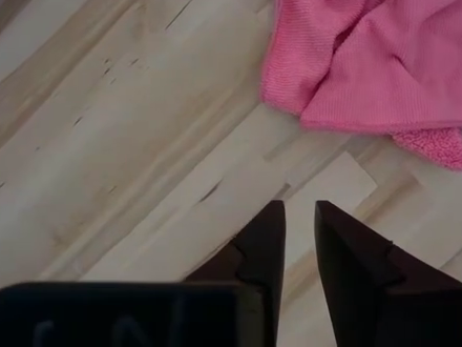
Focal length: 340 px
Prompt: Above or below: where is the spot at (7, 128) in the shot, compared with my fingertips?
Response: above

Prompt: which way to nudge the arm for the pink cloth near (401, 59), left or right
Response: right

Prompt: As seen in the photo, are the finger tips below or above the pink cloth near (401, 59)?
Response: below

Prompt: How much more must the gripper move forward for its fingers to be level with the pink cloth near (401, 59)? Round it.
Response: 6 inches

